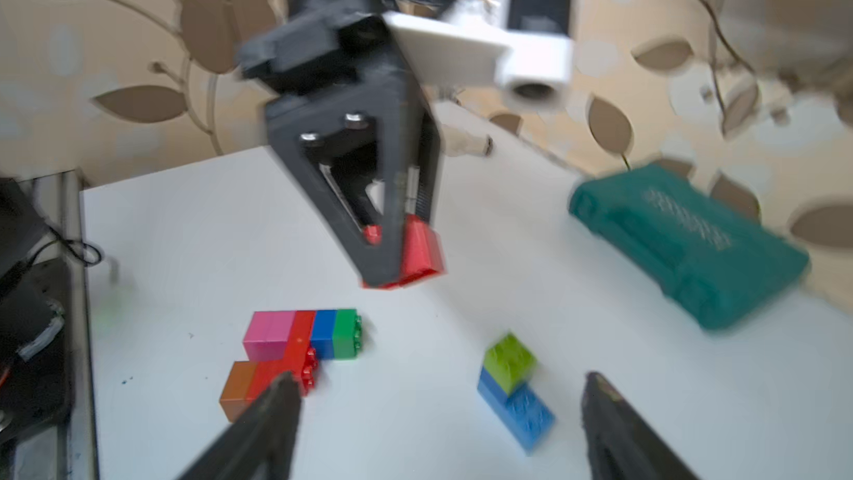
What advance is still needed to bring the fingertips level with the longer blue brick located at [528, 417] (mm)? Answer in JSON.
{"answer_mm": 122}
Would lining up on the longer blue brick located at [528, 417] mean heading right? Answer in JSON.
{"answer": true}
